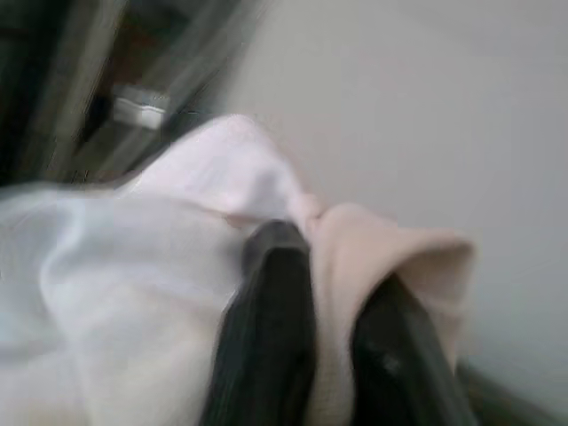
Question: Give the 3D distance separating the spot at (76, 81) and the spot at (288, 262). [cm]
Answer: 104.2 cm

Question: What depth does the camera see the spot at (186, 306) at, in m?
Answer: 0.075 m

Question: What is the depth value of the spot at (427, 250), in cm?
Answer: 6.9 cm

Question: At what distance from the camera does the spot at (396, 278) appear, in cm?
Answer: 6.8 cm

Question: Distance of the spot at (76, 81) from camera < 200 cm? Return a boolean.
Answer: true

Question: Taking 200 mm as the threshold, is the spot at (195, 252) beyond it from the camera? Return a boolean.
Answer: false

